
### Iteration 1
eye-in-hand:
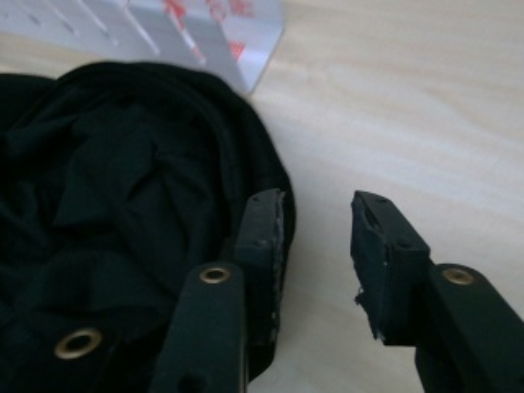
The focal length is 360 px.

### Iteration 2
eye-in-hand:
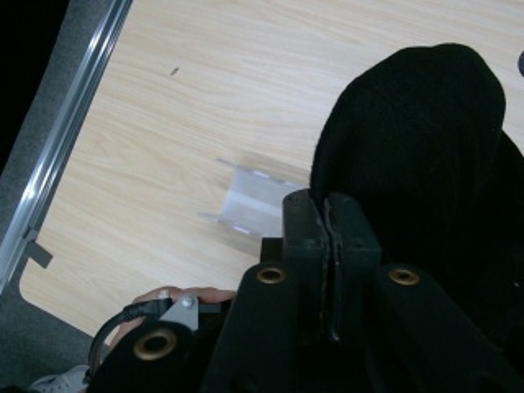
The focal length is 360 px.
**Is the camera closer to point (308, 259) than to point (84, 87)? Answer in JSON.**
{"result": true}

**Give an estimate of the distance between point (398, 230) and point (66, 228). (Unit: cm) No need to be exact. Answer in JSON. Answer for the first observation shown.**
{"result_cm": 20}

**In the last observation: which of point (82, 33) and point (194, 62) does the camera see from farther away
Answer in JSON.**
{"result": "point (82, 33)"}

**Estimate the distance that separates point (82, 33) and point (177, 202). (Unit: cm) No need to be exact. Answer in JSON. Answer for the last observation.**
{"result_cm": 112}

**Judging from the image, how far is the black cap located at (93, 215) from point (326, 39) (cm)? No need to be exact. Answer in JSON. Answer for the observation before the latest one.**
{"result_cm": 20}

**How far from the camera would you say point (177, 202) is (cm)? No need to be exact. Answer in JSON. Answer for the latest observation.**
{"result_cm": 48}

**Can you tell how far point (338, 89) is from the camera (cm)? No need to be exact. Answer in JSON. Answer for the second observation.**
{"result_cm": 44}

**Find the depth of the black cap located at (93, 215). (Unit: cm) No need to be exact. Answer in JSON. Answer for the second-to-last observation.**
{"result_cm": 21}

